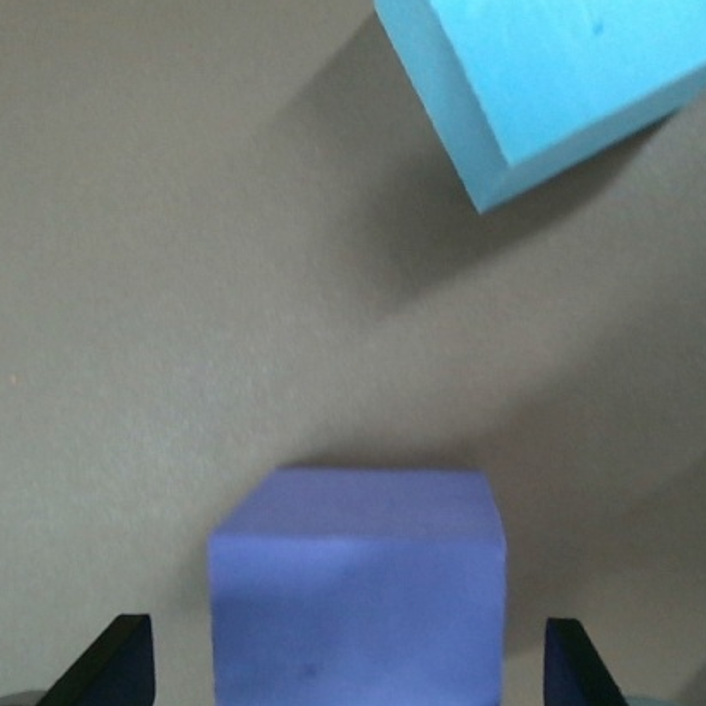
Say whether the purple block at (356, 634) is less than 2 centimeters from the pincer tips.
Nope
